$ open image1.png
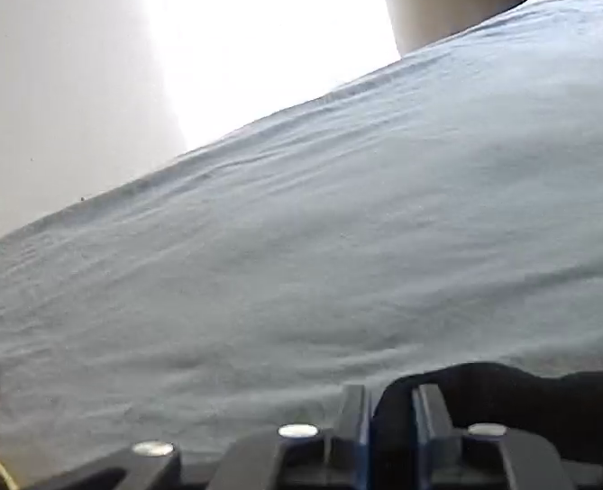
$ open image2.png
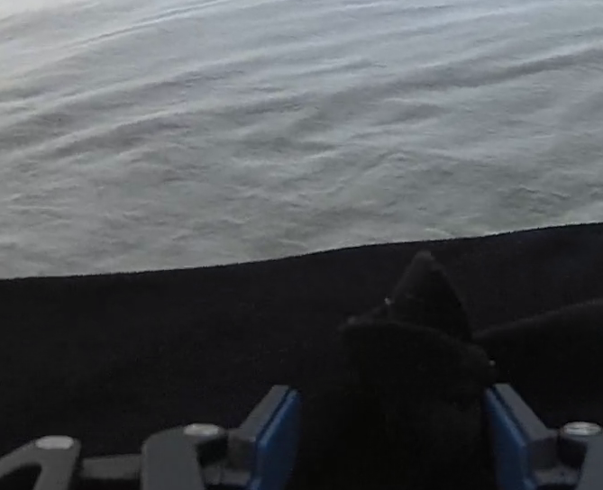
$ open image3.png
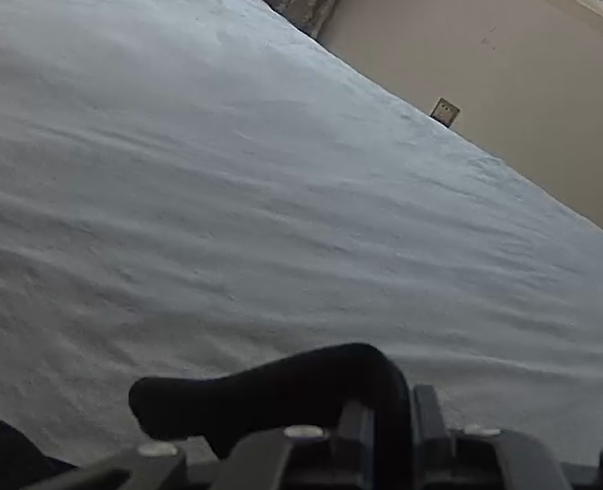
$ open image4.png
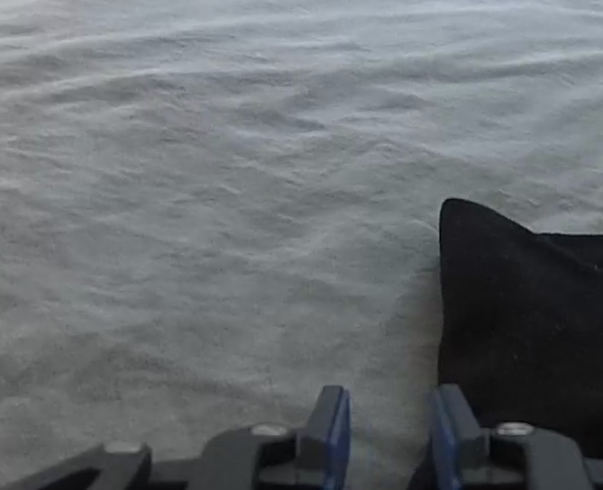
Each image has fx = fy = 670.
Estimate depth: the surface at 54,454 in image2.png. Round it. The camera is separated from the surface at 54,454 in image2.png by 9 centimeters.
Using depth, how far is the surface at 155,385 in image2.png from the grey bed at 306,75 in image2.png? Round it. As the crow flies, the surface at 155,385 in image2.png to the grey bed at 306,75 in image2.png is 26 centimeters.
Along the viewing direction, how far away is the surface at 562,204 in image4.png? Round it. Seen from the camera, the surface at 562,204 in image4.png lies at a depth of 31 centimeters.
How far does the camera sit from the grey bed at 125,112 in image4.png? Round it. Relative to the camera, the grey bed at 125,112 in image4.png sits at a depth of 33 centimeters.
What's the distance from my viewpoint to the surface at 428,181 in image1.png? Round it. From the lens, the surface at 428,181 in image1.png is about 55 centimeters away.
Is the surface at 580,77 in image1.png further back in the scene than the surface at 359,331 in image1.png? Yes.
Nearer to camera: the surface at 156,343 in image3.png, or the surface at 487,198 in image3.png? Of the surface at 156,343 in image3.png and the surface at 487,198 in image3.png, nearest the camera position is the surface at 156,343 in image3.png.
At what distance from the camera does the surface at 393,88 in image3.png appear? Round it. The range from the camera to the surface at 393,88 in image3.png is 247 centimeters.
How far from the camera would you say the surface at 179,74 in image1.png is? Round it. The surface at 179,74 in image1.png has a depth from the camera of 151 centimeters.
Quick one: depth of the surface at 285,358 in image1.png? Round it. As far as I can tell, the surface at 285,358 in image1.png is 35 centimeters from the camera.
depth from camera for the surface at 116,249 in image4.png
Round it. The surface at 116,249 in image4.png is at a depth of 24 centimeters.
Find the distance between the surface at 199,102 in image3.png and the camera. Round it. The distance from the camera to the surface at 199,102 in image3.png is 83 centimeters.
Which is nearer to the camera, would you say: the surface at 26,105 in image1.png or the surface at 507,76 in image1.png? Of the two, the surface at 26,105 in image1.png and the surface at 507,76 in image1.png, the one nearest the camera is the surface at 507,76 in image1.png.
